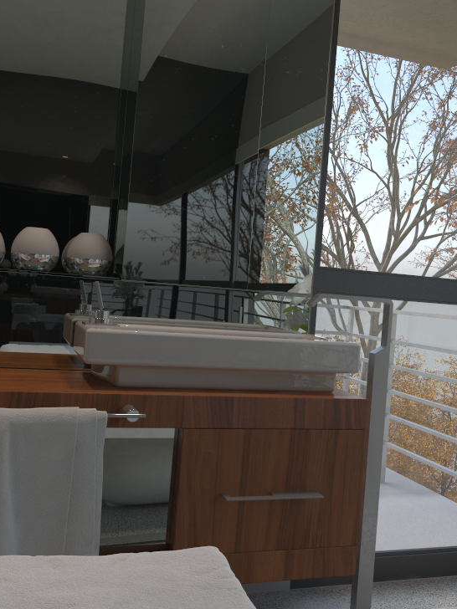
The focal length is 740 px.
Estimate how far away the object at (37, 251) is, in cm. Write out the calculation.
Opposite edges: (10, 251), (59, 251)
Real size ~ 14.6 cm
Apparent size = 59 - 10 = 49 px
Depth = focal length * real size / apparent size = 740 * 14.6 / 49 = 220.5 cm
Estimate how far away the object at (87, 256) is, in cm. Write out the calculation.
Opposite edges: (62, 254), (112, 254)
Real size ~ 15.4 cm
Apparent size = 112 - 62 = 50 px
Depth = focal length * real size / apparent size = 740 * 15.4 / 50 = 227.9 cm
